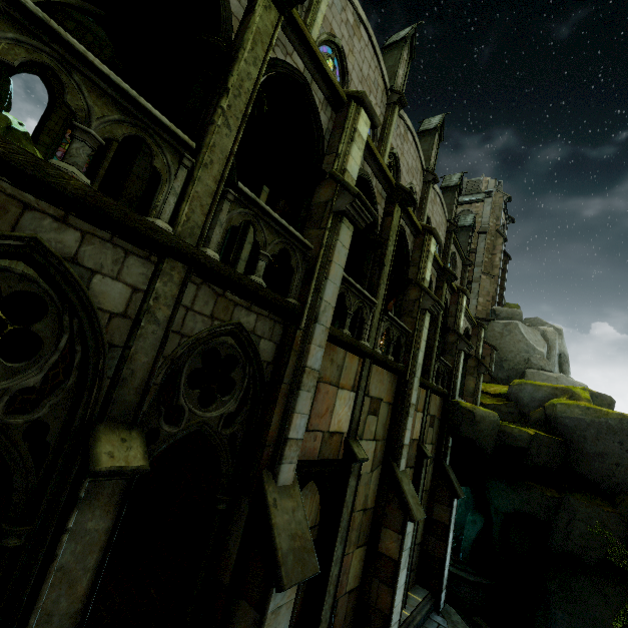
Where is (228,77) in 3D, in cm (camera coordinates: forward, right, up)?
(495, -131, 365)

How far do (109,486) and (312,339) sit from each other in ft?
12.3

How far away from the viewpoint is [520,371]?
25.9m

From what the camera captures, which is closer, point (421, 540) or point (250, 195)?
point (250, 195)

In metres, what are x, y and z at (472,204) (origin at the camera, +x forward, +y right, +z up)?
(34.66, 17.18, 11.82)

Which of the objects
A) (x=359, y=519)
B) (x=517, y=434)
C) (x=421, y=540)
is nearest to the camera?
(x=359, y=519)

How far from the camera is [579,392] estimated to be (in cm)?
1872

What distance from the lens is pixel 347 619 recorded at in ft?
29.6

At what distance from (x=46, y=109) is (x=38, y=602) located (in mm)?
24272

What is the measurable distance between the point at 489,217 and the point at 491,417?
25031mm

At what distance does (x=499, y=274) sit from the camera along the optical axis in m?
31.4

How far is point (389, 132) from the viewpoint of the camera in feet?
50.6

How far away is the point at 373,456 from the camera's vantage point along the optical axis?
9759 millimetres

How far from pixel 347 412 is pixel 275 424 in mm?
3099

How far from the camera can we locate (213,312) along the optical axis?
4.99 m

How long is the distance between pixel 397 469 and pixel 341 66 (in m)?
15.2

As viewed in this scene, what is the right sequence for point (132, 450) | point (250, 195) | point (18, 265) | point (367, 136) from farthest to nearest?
point (367, 136), point (250, 195), point (132, 450), point (18, 265)

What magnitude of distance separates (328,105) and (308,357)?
19.7 feet

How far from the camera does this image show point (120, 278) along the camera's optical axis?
3916 millimetres

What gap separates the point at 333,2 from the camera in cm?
1208

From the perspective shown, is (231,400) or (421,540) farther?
(421,540)

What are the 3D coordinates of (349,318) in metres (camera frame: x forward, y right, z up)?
(8.09, 0.89, -0.10)

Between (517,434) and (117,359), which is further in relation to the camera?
(517,434)
